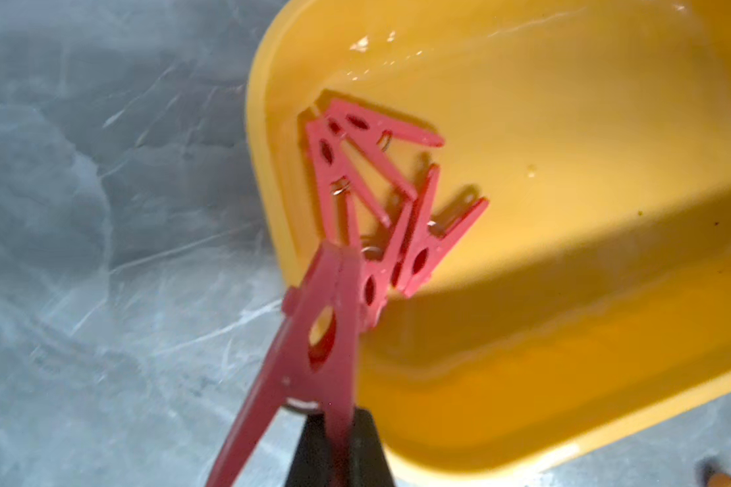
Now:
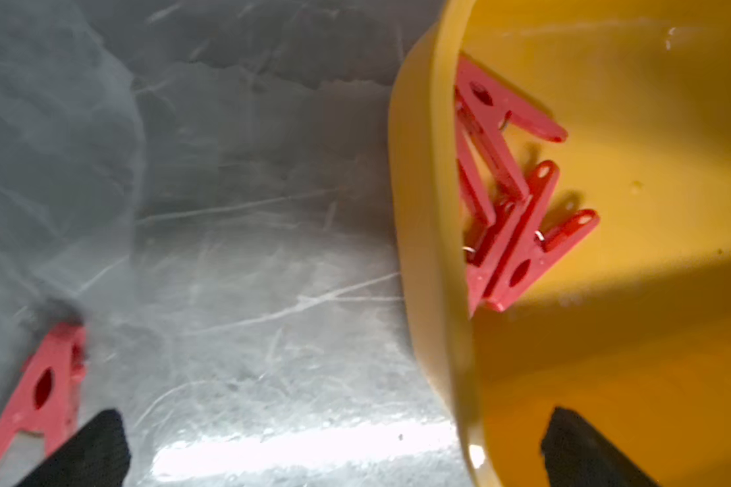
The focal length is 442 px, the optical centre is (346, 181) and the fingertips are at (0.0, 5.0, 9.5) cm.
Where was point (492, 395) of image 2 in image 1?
[420, 376]
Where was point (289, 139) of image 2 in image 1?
[217, 188]
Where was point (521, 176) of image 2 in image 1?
[410, 181]
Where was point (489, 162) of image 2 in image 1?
[383, 175]
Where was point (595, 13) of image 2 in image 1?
[454, 35]
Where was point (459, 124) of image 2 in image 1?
[338, 152]
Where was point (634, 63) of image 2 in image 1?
[507, 66]
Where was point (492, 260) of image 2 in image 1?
[391, 255]
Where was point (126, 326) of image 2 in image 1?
[109, 353]
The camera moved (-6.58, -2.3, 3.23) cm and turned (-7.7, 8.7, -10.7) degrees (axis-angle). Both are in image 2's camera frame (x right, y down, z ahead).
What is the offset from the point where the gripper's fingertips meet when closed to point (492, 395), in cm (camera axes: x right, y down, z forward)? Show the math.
In image 1: (420, 376)
Lens distortion: small
Without the rotation = (420, 376) rotated by (7.7, -8.7, 10.7) degrees = (321, 311)
Shift in x = 321 - 492 = -171 px
Pixels from centre = 321 - 346 = -25 px
Depth = (focal length * move right - pixels from centre * move ahead) / shift = (442 * (-6.58) - (-25) * 3.23) / (-171) = (-2908.36 - (-80.75)) / (-171) = -2827.61 / (-171) = 16.5 cm
Right of the camera: about 5.5 cm
Down from the camera: about 7.5 cm
Offset = (right, down, depth) - fingertips = (5.5, 7.5, 16.5) - (0.0, 5.0, 9.5) = (5.5, 2.5, 7.0) cm
Between the fingers? no
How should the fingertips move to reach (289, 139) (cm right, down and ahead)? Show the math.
In image 1: (217, 188)
Lens distortion: small
Without the rotation = (217, 188) rotated by (7.7, -8.7, 10.7) degrees = (145, 95)
Shift in x = 145 - 289 = -144 px
Pixels from centre = 145 - 346 = -201 px
Depth = (focal length * move right - pixels from centre * move ahead) / shift = (442 * (-6.58) - (-201) * 3.23) / (-144) = (-2908.36 - (-649.23)) / (-144) = -2259.13 / (-144) = 15.7 cm
Right of the camera = (x - centre x) * depth / focal length = (289 - 346) * 15.7 / 442 = -2.0 cm
Down from the camera = (y - centre y) * depth / focal length = (139 - 181) * 15.7 / 442 = -1.5 cm
Offset = (right, down, depth) - fingertips = (-2.0, -1.5, 15.7) - (0.0, 5.0, 9.5) = (-2.0, -6.5, 6.2) cm
Between the fingers? no
